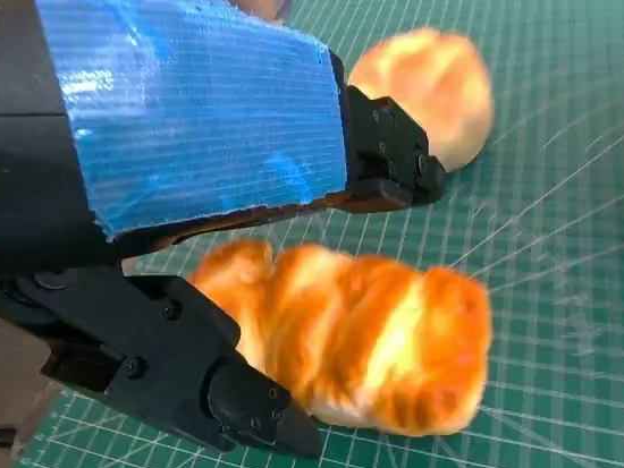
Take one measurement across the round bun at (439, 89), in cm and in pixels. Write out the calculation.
Actual span ~ 6.9 cm
Edges: (384, 39), (489, 133)
Span in the image = sqrt((489 - 384)**2 + (133 - 39)**2) = 141 px
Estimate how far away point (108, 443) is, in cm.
18.0
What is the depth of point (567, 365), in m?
0.16
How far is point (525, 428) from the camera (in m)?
0.15
